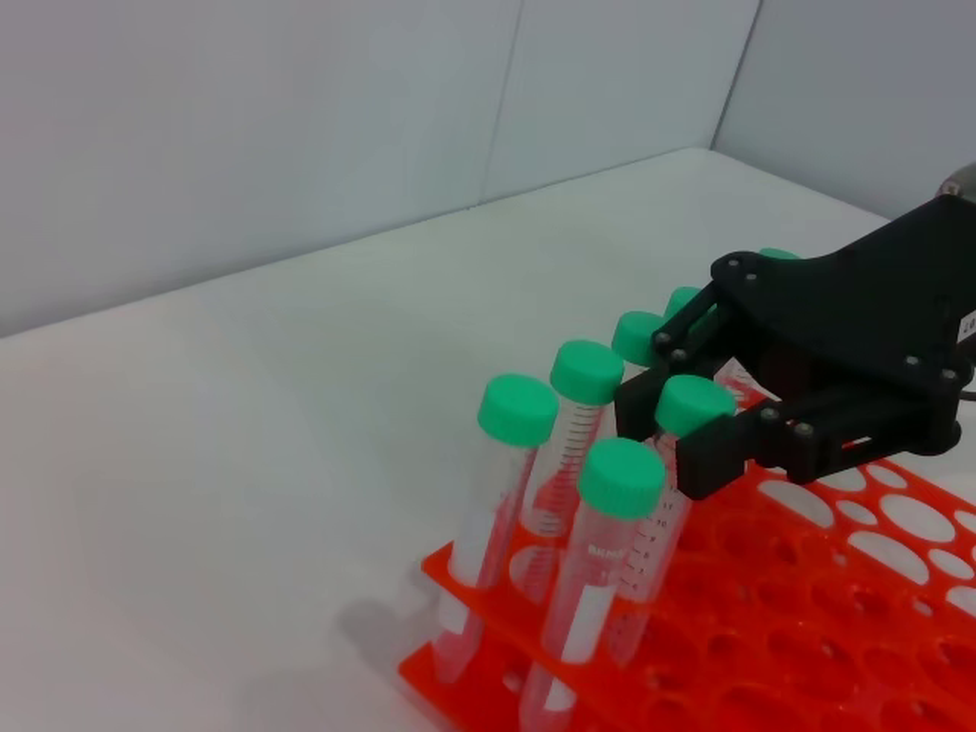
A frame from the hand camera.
[INFO] width across the cap: 20 mm
